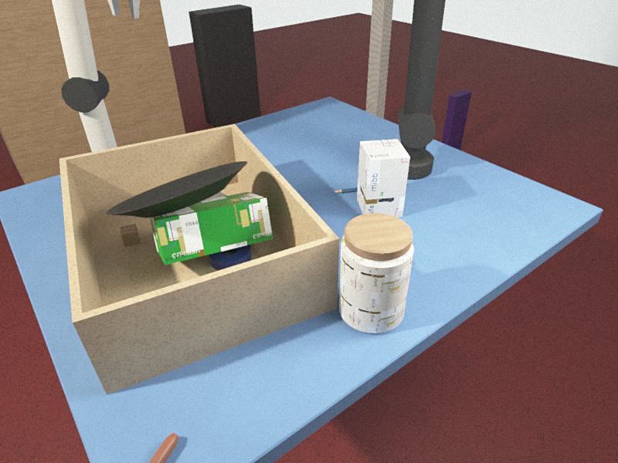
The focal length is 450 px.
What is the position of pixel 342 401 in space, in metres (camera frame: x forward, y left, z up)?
(0.510, -0.038, -0.193)

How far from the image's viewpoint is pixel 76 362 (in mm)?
550

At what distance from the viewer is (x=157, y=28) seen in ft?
7.54

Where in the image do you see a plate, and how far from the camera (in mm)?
(178,190), 727 mm

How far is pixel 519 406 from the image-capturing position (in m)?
1.32

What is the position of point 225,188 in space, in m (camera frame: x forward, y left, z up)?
(0.877, 0.162, 0.084)

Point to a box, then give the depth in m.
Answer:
(382, 177), 0.739 m

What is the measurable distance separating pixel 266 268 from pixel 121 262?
30.2cm

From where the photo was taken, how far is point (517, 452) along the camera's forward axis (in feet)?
3.97

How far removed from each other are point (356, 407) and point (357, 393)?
0.87 metres

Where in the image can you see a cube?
(130, 234)

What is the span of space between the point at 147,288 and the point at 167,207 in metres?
0.14

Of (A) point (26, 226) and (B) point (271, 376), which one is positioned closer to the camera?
(B) point (271, 376)

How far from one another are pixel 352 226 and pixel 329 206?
0.29 meters

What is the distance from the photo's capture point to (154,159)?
0.80 meters

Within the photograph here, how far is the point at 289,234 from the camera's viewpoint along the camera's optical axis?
0.69m

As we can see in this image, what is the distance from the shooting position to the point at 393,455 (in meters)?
1.21

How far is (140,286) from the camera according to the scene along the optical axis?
2.145 feet

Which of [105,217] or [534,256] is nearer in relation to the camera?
[534,256]
